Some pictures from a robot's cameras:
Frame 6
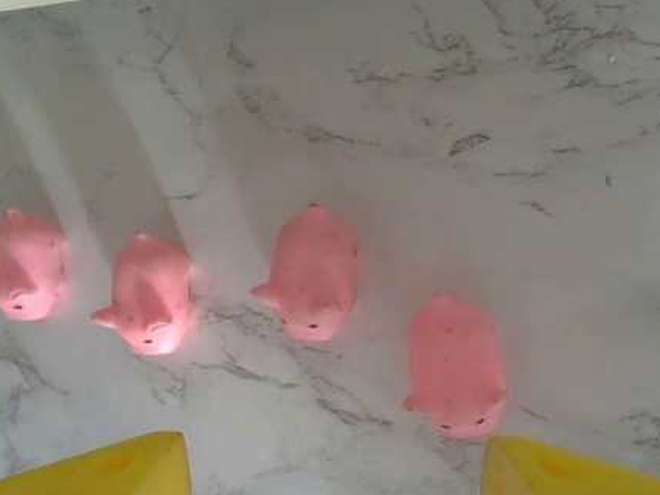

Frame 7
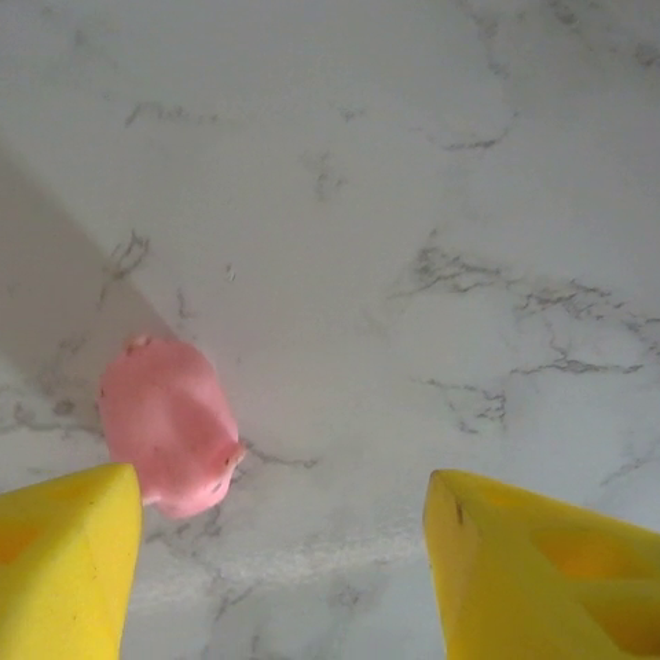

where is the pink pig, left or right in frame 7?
left
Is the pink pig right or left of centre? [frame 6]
right
